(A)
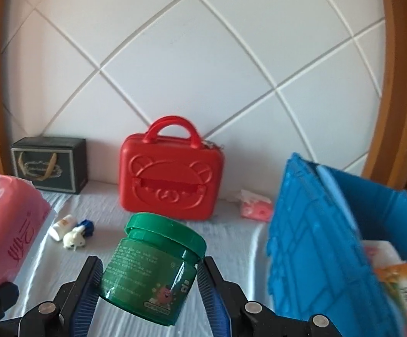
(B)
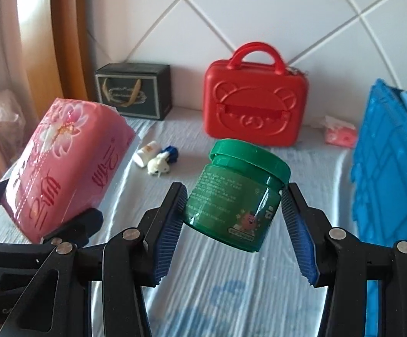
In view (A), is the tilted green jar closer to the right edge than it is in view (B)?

No.

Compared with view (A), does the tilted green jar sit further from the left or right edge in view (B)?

Left.

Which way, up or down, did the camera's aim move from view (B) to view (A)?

Up.

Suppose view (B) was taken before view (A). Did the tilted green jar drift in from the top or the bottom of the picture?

The top.

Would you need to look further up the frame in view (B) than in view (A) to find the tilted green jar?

Yes.

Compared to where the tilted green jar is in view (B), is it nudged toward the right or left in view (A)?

Left.

